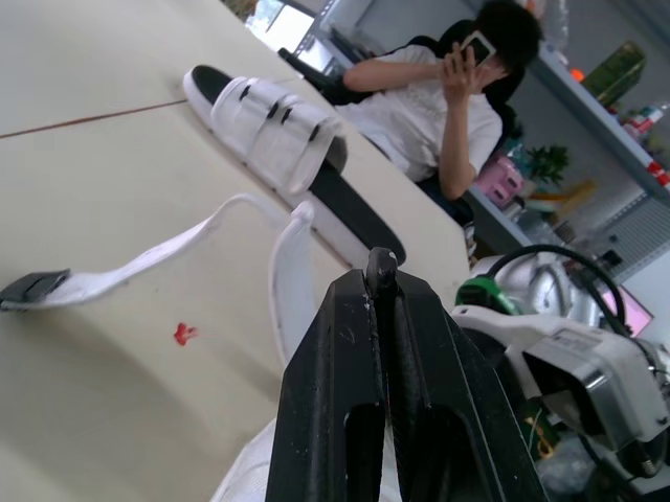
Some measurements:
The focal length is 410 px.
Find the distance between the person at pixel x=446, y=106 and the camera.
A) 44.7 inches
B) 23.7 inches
A) 44.7 inches
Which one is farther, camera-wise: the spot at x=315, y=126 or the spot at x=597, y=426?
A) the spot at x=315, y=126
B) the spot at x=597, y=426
A) the spot at x=315, y=126
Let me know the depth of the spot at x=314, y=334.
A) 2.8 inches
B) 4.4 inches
A) 2.8 inches
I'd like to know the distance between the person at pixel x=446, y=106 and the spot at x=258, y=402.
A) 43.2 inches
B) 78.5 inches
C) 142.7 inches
A) 43.2 inches
